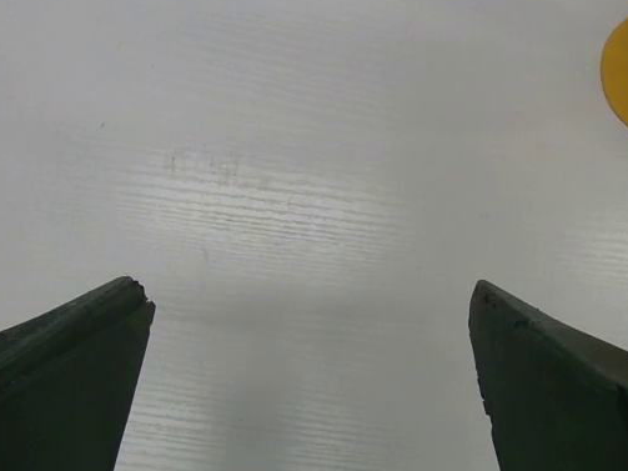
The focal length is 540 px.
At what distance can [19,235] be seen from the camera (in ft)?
0.854

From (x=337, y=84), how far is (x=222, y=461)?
0.195 meters

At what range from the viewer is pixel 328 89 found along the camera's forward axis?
0.907 feet

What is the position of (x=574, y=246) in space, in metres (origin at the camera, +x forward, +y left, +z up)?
(0.282, -0.137, -0.006)

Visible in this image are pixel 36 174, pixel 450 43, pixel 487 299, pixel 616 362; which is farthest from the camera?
pixel 450 43

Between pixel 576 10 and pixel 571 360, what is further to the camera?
pixel 576 10

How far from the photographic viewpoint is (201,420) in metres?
0.262

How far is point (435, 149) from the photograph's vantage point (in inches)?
10.98

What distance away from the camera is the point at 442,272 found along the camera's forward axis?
0.903 feet

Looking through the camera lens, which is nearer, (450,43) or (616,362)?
(616,362)

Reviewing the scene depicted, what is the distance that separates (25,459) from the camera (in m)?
0.091

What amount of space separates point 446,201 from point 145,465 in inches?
7.70

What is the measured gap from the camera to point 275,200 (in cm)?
27.1

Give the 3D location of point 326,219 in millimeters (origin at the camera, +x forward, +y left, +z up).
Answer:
(272, -6, 8)

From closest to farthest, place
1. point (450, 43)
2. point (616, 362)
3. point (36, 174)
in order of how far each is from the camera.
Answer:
point (616, 362)
point (36, 174)
point (450, 43)

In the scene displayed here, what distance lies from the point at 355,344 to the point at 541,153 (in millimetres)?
140

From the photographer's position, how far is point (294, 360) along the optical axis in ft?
0.875

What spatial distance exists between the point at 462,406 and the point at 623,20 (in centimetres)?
22.7

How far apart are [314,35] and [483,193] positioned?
0.120 meters

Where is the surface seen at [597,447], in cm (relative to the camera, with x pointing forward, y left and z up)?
(7.7, -4.1, -3.0)

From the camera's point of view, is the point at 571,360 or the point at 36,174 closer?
the point at 571,360

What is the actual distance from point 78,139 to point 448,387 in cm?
22.1

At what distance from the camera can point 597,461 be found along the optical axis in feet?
0.250
